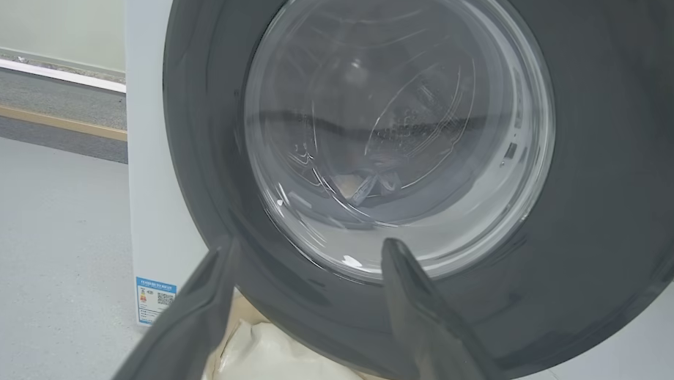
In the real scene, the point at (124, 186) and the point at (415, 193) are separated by 934 mm, point to point.
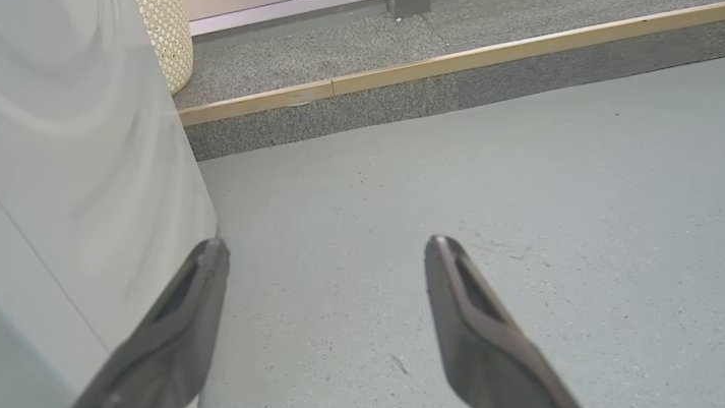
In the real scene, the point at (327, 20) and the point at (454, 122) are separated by 406 mm, point to point.
